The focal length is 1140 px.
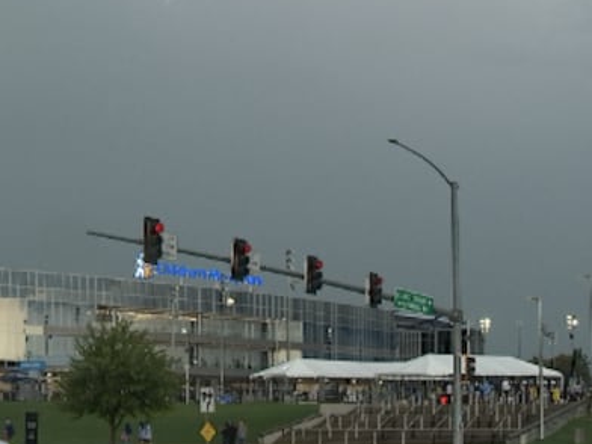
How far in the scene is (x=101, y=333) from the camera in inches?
1730

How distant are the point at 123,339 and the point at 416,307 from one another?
11.3 metres

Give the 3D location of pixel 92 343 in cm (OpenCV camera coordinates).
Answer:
(-768, 461, 4357)

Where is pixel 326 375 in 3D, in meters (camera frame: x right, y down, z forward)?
(1.70, 8.43, 62.59)

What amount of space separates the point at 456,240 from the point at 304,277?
8.15m

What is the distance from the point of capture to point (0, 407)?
74.2 m

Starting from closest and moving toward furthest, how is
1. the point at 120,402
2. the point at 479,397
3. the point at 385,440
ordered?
the point at 120,402 < the point at 385,440 < the point at 479,397

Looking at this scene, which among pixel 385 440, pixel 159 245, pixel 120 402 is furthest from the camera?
pixel 385 440

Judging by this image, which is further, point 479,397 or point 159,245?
point 479,397

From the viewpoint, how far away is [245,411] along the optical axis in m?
69.8

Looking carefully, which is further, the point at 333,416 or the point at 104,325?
the point at 333,416

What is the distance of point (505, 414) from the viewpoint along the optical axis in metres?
57.9

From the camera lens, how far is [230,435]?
45423 mm

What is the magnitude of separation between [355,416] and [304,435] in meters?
4.52

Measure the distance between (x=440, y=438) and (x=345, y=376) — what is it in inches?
430

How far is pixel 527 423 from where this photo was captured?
57.0 m

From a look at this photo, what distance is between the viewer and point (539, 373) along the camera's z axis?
5545 cm

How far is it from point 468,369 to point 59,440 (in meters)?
24.7

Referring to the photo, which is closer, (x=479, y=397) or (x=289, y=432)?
(x=289, y=432)

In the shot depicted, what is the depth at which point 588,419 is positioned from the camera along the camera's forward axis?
63600 mm

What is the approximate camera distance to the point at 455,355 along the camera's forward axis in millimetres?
41198

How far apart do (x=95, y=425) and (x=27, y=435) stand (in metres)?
20.0

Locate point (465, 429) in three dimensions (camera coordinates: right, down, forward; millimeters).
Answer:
(8063, 9864, 53706)
